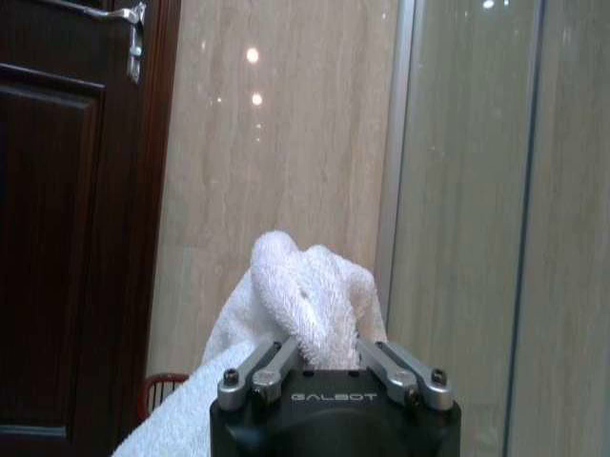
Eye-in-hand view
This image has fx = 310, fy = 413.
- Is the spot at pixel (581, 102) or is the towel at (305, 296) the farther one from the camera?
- The spot at pixel (581, 102) sits farther back.
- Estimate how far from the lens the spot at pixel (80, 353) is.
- Roughly 739mm from the viewpoint.
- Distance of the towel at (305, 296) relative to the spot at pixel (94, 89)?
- The distance is about 803mm.
